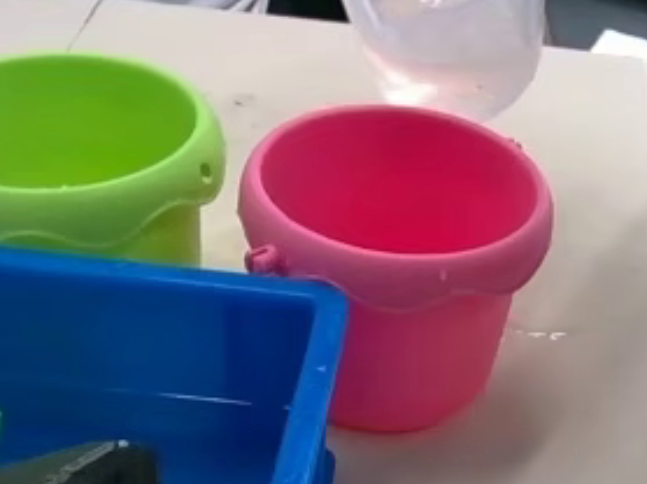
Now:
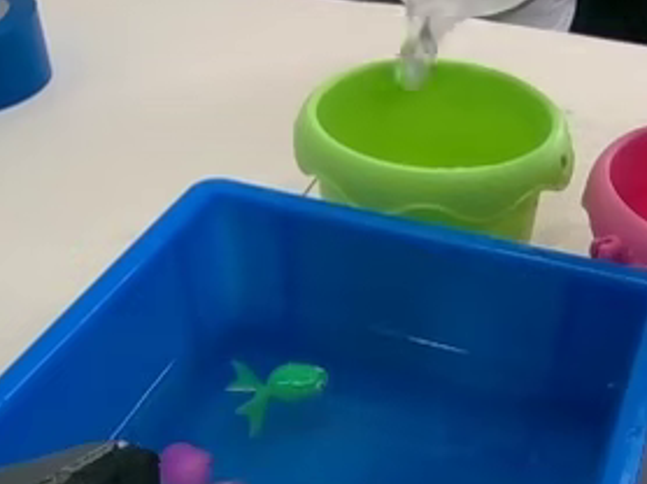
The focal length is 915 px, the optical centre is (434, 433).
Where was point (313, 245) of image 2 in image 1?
out of view
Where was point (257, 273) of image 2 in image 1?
out of view
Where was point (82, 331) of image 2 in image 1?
out of view
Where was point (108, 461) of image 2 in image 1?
on the gripper
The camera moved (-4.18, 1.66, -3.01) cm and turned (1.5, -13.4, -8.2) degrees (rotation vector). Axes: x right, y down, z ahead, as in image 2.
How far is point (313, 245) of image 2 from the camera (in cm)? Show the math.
Same point in image 1: out of view, so can't triangulate
Depth ≈ 36.6 cm
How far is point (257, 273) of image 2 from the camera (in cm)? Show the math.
Same point in image 1: out of view, so can't triangulate
Depth ≈ 38.1 cm
